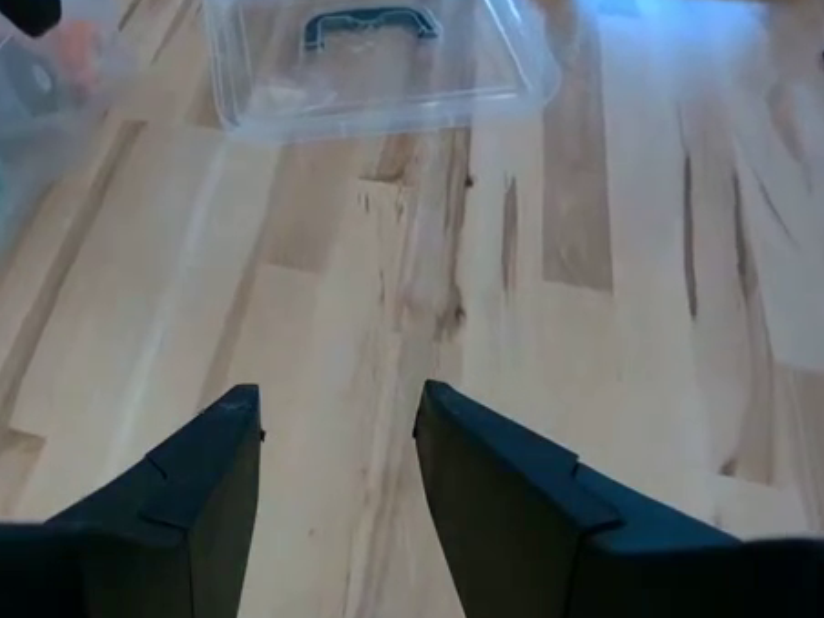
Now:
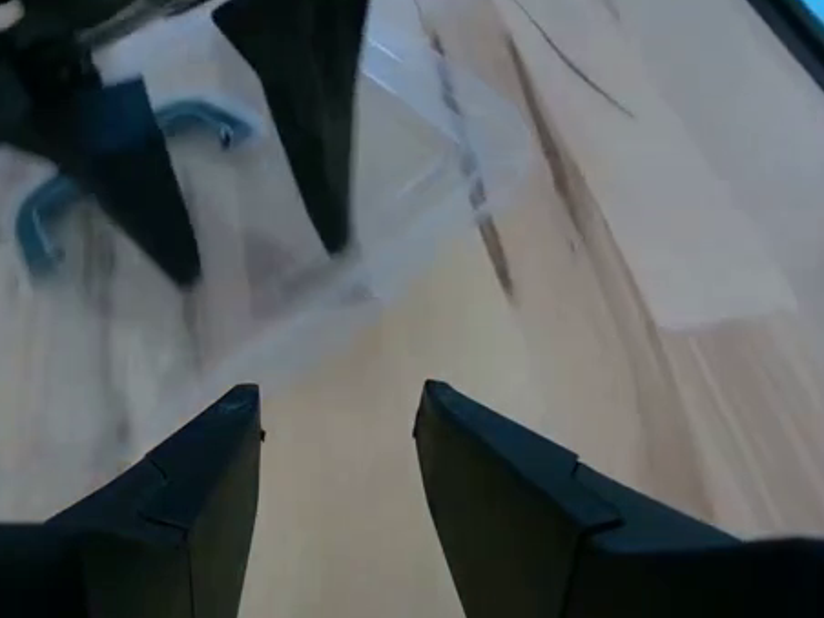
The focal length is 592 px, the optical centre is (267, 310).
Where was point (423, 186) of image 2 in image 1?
[655, 241]
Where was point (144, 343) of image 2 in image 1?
[473, 271]
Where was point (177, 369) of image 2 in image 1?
[491, 291]
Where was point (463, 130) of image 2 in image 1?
[688, 217]
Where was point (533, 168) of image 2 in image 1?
[726, 253]
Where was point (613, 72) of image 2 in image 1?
[796, 213]
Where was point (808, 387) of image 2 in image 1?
out of view
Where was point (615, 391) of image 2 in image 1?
[740, 384]
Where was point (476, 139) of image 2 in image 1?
[695, 225]
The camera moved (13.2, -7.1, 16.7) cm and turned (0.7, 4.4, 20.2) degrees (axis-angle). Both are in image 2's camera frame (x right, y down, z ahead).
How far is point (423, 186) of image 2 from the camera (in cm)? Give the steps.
Same point in image 1: (655, 241)
Lens distortion: small
With the camera's turn undone = (655, 241) rotated by (-0.7, -4.4, -20.2) degrees = (550, 135)
Parallax in x = 550 - 423 = 127 px
Pixels from centre = 550 - 267 = 283 px
Depth = (focal length * move right - pixels from centre * move ahead) / parallax = (592 * 13.2 - 283 * 16.7) / 127 = (7814.4 - 4726.1) / 127 = 3088.3 / 127 = 24.3 cm
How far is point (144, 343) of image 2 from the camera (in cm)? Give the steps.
Same point in image 1: (473, 271)
Lens distortion: small
With the camera's turn undone = (473, 271) rotated by (-0.7, -4.4, -20.2) degrees = (400, 220)
Parallax in x = 400 - 144 = 256 px
Pixels from centre = 400 - 267 = 133 px
Depth = (focal length * move right - pixels from centre * move ahead) / parallax = (592 * 13.2 - 133 * 16.7) / 256 = (7814.4 - 2221.1) / 256 = 5593.3 / 256 = 21.8 cm
